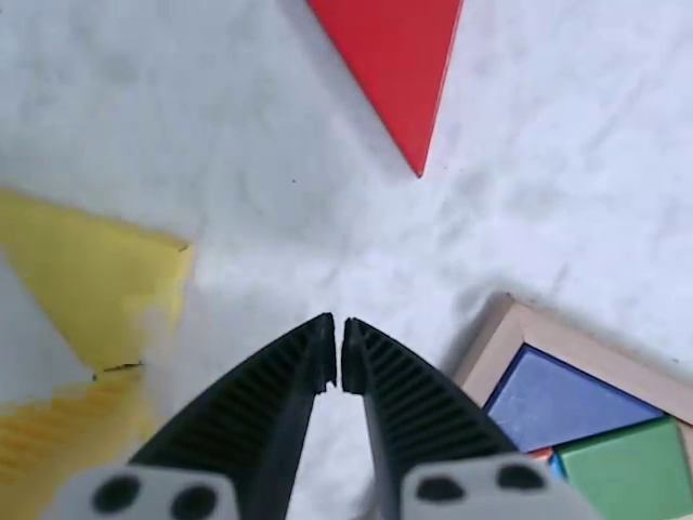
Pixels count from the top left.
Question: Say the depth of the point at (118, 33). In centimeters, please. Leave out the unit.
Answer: 13.9

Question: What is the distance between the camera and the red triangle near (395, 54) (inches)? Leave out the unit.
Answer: 5.2

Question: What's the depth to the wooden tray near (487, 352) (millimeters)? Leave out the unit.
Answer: 144

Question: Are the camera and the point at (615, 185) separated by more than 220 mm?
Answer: No

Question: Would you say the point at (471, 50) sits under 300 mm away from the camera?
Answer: Yes

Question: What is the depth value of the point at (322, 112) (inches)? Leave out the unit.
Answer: 5.5

